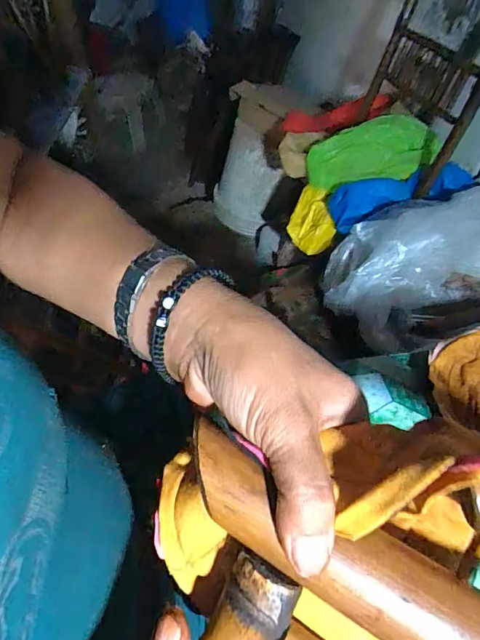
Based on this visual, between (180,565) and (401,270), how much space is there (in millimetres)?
524

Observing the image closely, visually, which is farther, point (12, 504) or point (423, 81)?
point (423, 81)

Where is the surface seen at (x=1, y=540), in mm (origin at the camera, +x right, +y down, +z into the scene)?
(-92, 85, 162)

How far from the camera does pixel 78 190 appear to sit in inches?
11.55

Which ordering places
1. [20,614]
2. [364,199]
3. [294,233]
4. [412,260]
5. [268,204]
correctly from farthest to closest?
[268,204] → [294,233] → [364,199] → [412,260] → [20,614]

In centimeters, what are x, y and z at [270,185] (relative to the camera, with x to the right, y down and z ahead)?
(9.1, -40.3, 126.4)

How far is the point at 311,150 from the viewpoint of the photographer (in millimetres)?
859

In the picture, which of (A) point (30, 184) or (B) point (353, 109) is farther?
(B) point (353, 109)

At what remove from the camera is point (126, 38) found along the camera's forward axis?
2012mm

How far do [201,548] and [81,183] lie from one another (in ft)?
0.803

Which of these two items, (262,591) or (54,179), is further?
(54,179)

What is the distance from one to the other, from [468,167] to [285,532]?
891mm

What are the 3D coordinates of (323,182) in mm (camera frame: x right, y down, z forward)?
(170, -281, 859)

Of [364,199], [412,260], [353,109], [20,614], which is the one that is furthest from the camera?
[353,109]

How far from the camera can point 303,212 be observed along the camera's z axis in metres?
0.859

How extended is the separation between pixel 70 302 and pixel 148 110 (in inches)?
79.92

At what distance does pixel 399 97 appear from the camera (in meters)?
0.862

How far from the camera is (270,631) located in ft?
0.546

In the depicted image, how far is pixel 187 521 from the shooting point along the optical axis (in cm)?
20.1

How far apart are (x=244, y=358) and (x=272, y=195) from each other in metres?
1.159

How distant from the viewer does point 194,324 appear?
0.198 meters

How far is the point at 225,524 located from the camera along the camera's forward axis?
17.5 centimetres

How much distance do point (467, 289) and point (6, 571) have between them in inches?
27.09
